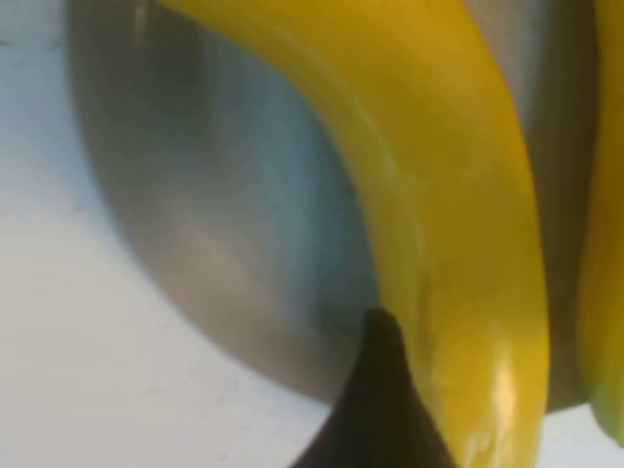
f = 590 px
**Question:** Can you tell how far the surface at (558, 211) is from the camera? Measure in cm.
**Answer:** about 16.8cm

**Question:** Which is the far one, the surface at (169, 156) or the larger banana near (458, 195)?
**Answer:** the surface at (169, 156)

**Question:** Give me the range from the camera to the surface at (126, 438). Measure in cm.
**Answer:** about 19.9cm

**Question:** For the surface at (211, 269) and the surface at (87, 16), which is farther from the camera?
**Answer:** the surface at (211, 269)

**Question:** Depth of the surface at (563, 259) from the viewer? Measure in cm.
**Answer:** about 17.3cm

